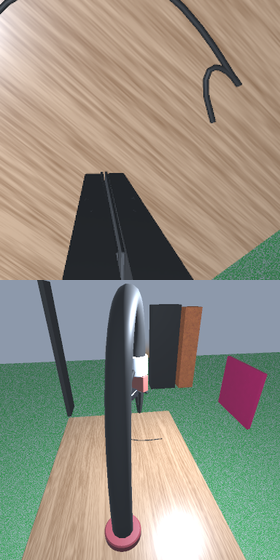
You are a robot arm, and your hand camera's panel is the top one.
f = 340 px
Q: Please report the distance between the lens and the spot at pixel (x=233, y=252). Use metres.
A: 0.268 metres
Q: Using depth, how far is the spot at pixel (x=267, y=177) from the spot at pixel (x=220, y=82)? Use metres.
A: 0.076 metres
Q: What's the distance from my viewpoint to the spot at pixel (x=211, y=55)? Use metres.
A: 0.203 metres
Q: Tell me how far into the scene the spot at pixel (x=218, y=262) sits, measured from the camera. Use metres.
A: 0.270 metres
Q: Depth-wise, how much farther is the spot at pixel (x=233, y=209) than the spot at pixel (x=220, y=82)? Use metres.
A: 0.040 metres
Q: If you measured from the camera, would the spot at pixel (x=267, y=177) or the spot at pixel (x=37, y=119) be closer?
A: The spot at pixel (x=37, y=119)
